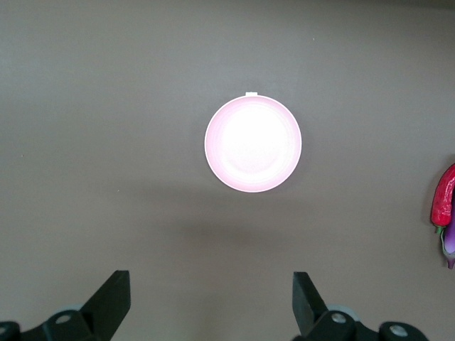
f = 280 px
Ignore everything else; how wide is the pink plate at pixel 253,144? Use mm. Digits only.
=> 198
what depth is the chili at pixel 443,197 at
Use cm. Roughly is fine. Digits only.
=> 57
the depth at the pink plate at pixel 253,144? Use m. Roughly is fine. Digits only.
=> 0.58
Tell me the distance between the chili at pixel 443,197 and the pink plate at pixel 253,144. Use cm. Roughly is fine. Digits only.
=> 42
